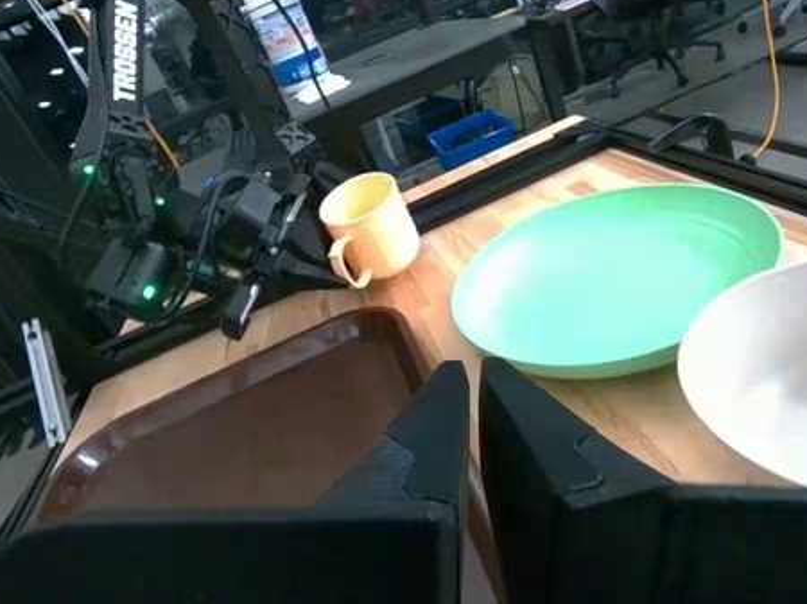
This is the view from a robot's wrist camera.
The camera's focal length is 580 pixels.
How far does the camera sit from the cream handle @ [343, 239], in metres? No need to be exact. 0.60 m
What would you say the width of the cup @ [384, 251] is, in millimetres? 83 mm
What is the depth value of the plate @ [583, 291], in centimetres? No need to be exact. 49 cm
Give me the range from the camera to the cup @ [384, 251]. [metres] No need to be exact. 0.61 m
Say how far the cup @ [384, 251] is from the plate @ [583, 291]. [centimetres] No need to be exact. 22 cm
